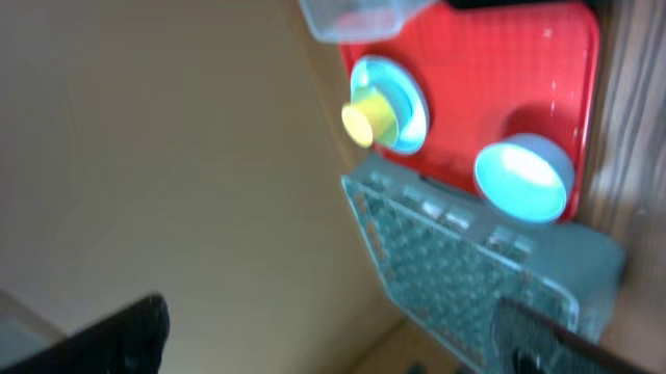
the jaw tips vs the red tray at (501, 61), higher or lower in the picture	lower
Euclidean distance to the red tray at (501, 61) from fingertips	41.1 cm
